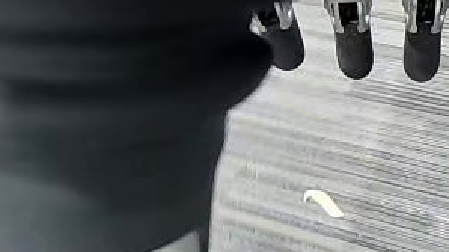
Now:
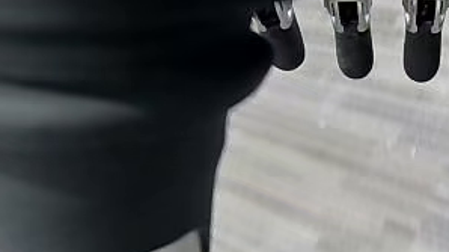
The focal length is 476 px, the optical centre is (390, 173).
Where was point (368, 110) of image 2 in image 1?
hidden
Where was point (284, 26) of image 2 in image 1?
on the gripper
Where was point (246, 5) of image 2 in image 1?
on the gripper
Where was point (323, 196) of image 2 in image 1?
hidden
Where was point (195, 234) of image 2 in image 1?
on the gripper
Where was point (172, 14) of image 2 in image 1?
on the gripper
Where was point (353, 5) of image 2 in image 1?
on the gripper
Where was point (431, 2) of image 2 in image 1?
on the gripper
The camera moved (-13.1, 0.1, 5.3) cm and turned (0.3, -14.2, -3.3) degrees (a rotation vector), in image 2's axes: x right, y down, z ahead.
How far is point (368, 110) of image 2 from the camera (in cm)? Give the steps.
Match in image 1: hidden, so can't triangulate
Depth by eye ≈ 83.3 cm
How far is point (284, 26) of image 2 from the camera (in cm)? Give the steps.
Match in image 1: it moves with the camera, so can't triangulate
Depth by eye ≈ 13.8 cm
